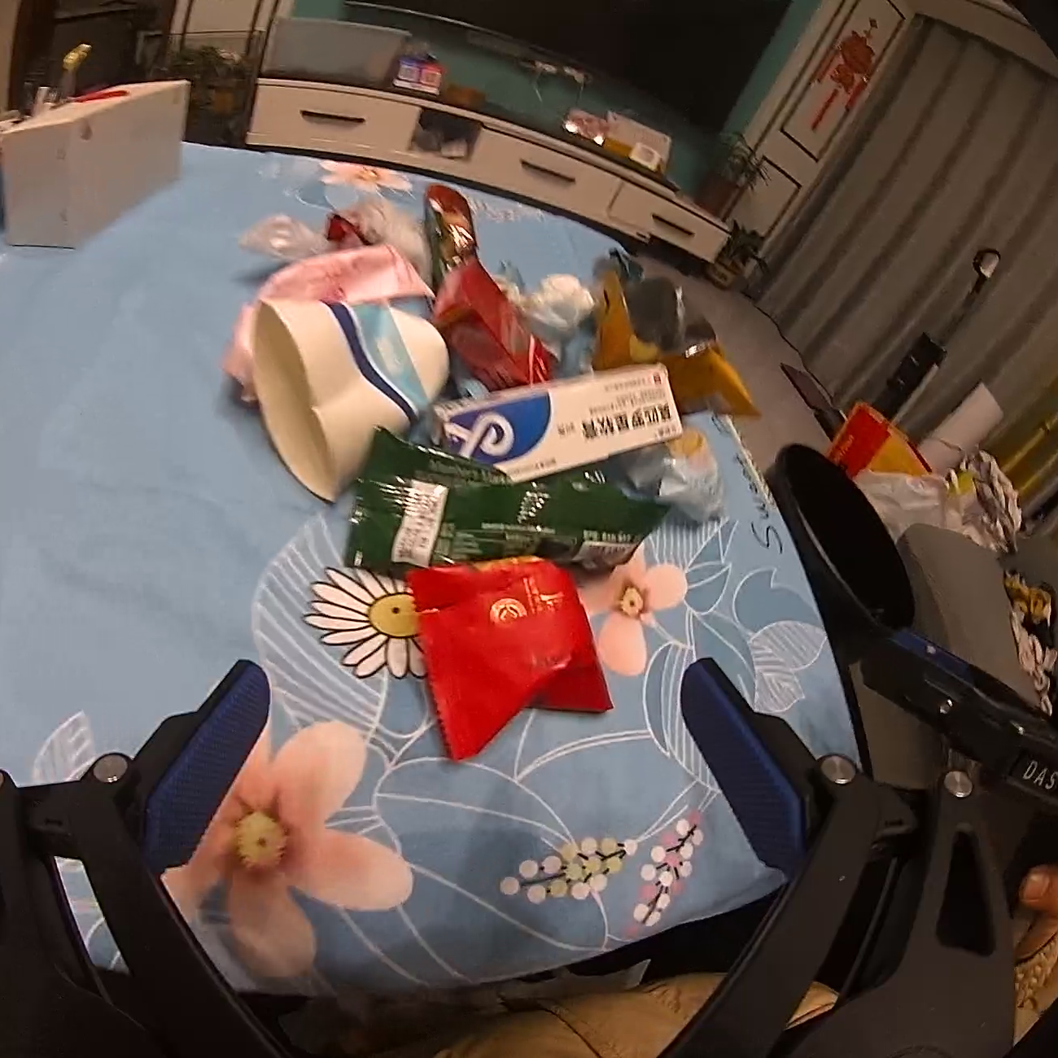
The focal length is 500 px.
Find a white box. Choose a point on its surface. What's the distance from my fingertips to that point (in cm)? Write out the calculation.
Where the fingertips would meet: pixel (472, 654), depth: about 13.1 cm
White box: pixel (531, 431), depth: about 24.0 cm
Forward = object depth - fingertip depth = 24.0 - 13.1 = 10.9 cm
Right of the fingertips: about 2.9 cm
Down from the fingertips: about -8.0 cm
Total distance = sqrt(forward^2 + right^2 + down^2) = sqrt(10.9^2 + 2.9^2 + (-8.0)^2) = 13.8 cm
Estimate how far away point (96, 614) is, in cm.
15.3
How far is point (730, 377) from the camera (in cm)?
27.7
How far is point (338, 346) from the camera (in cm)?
19.9
